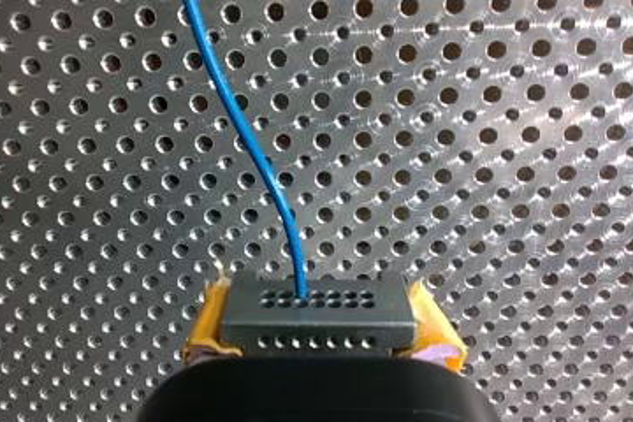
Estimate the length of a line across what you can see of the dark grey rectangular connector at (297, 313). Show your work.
Actual size ≈ 4.3 cm
Edge pixels: (224, 313), (412, 313)
Size in the image = 412 - 224 = 188 px
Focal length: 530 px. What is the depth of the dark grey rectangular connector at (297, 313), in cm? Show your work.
Depth = focal length × actual size / size in the image = 530 × 4.3 / 188 = 12.1 cm
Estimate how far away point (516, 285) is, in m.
0.290
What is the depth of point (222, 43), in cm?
24.8
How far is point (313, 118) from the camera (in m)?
0.260
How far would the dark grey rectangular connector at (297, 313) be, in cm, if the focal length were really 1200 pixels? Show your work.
Depth = focal length × actual size / size in the image = 1200 × 4.3 / 188 = 27.4 cm
